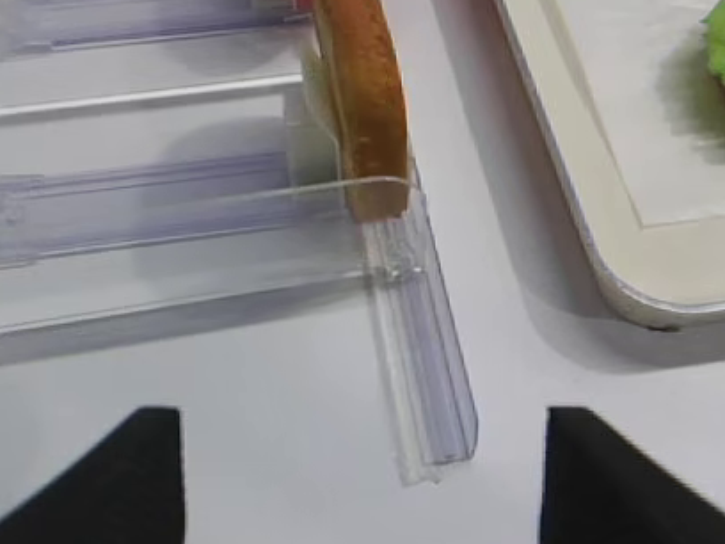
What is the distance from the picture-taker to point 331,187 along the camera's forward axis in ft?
0.98

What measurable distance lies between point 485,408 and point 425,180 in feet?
0.33

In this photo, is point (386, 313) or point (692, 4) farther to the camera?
point (692, 4)

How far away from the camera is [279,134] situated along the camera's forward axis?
36.7cm

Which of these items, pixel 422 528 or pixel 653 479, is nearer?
pixel 653 479

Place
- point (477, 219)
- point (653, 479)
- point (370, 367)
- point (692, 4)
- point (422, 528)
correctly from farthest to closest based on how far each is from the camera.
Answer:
point (692, 4)
point (477, 219)
point (370, 367)
point (422, 528)
point (653, 479)

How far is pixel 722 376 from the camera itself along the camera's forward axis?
0.995 ft

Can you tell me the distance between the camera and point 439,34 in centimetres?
39.9

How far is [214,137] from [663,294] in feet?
0.62

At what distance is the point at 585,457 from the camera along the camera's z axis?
0.327 feet

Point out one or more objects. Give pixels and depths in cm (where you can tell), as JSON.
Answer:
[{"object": "clear rack", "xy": [148, 221]}, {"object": "tray", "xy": [612, 232], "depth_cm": 32.2}]

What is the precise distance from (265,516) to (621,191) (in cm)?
18.1

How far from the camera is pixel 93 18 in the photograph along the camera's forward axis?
40.9 centimetres

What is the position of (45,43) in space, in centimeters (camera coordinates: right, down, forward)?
(-14.5, -10.5, 40.0)

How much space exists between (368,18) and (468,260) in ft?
0.34

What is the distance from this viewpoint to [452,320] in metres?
0.32

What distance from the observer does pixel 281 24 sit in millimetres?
407

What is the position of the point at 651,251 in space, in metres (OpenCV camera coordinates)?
(0.107, -0.008, 0.323)
